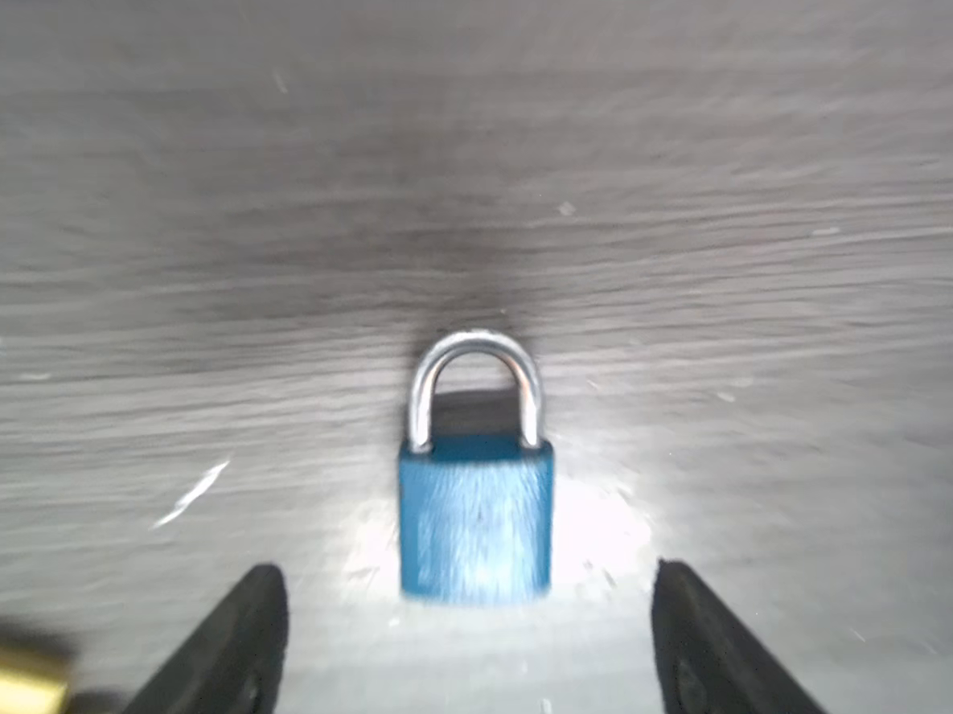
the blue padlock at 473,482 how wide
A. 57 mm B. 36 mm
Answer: B
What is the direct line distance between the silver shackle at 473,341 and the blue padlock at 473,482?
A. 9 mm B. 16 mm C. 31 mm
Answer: C
